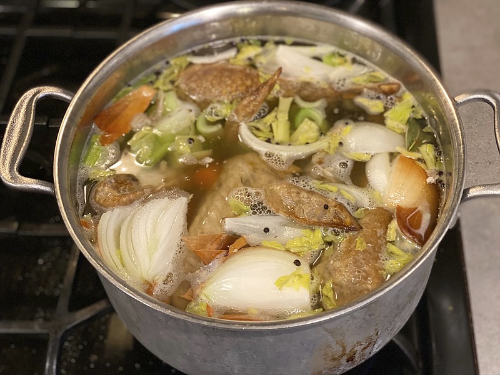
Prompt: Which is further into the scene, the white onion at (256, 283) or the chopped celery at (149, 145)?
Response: chopped celery

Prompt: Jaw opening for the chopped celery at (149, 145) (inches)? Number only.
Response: 1.2

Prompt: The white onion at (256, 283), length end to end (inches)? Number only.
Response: 2.7

